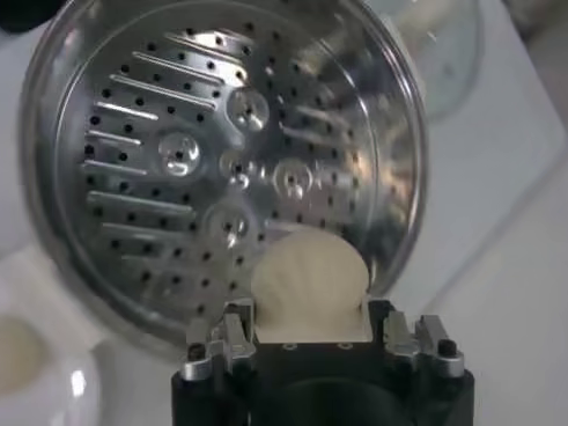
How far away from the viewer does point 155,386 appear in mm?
449

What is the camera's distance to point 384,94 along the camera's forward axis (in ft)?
1.09

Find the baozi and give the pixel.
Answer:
(310, 284)

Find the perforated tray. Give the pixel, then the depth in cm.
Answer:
[208, 163], 32.6 cm

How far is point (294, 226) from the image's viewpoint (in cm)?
35.3

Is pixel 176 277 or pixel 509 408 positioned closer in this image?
pixel 176 277

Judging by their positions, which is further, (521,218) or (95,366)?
(521,218)

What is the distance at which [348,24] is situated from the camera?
12.29 inches

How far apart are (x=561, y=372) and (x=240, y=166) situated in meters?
0.40

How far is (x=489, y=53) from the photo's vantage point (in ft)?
2.03

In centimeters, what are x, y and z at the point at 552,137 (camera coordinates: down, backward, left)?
(-13.4, -66.3, -47.5)

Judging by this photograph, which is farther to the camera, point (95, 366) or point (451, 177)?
point (451, 177)

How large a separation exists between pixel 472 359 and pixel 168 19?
509mm

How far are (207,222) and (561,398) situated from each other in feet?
1.28

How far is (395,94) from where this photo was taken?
1.051ft

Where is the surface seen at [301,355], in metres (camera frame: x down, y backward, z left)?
(0.058, -0.153, -0.007)

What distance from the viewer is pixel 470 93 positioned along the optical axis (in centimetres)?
60.4

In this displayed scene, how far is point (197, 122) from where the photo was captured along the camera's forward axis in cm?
32.2

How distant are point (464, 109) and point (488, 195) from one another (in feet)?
0.47
